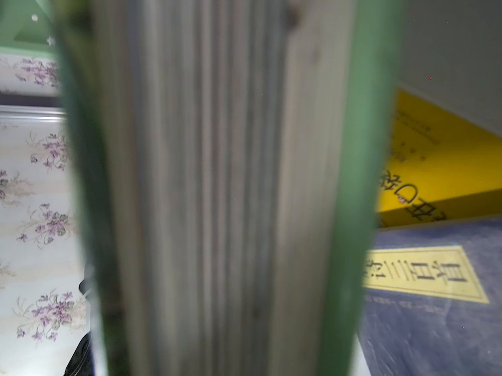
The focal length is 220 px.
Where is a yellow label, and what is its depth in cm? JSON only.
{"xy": [425, 271], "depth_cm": 14.5}
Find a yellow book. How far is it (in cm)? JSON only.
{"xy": [456, 173], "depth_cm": 13.9}
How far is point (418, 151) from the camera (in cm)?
15.8
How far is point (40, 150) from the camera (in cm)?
69.0
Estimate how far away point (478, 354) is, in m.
0.127
